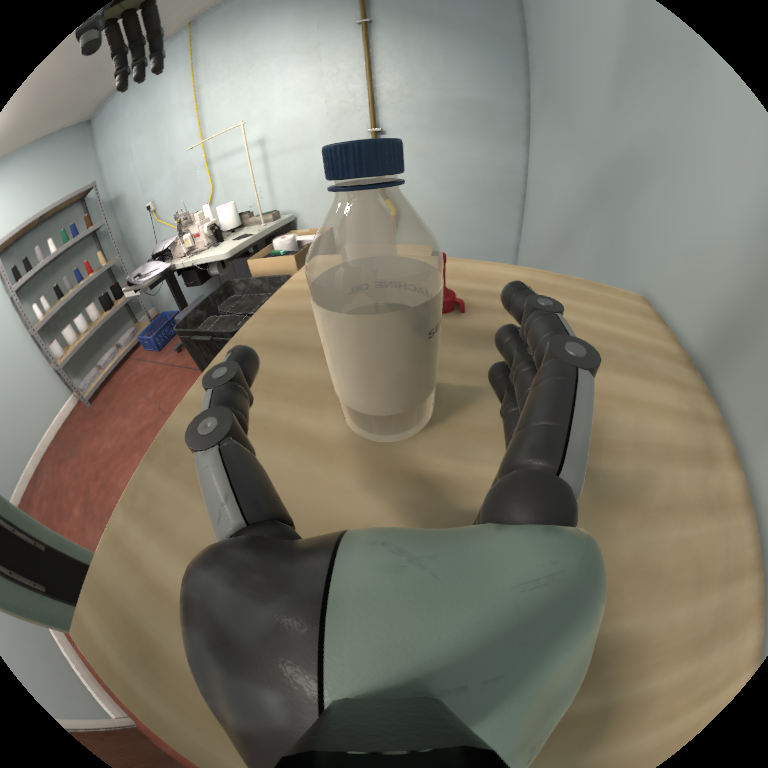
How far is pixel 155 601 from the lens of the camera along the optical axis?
0.10 m

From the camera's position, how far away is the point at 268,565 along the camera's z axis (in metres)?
0.03

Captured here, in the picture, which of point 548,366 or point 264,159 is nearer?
point 548,366

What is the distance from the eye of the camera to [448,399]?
21.2 cm

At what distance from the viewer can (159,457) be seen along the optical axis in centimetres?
18.6

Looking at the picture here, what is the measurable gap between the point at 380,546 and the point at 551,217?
117.6 centimetres

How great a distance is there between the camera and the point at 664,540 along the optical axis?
105mm

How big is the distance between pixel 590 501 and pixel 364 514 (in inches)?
5.82

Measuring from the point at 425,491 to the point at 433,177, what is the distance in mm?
1558

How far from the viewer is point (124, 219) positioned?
5.304 feet

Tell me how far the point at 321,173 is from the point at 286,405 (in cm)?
164.2

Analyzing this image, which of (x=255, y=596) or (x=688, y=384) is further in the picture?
(x=688, y=384)

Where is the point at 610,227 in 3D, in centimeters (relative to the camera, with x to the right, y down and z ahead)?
(50.4, -34.8, 41.9)

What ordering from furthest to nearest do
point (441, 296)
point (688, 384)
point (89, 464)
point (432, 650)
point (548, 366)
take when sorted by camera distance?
point (89, 464) > point (688, 384) > point (441, 296) > point (548, 366) > point (432, 650)

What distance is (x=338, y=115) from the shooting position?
3.301 ft

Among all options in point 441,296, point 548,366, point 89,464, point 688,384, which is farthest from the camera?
point 89,464

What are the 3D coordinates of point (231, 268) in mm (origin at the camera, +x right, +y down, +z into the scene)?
(-1211, -917, 1900)

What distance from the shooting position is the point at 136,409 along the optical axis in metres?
1.47

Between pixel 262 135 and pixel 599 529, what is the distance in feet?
6.71

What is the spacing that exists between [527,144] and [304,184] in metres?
1.26

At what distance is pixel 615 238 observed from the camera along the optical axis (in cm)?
40.7

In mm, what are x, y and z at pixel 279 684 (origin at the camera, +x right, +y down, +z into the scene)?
(-12, 33, 17)
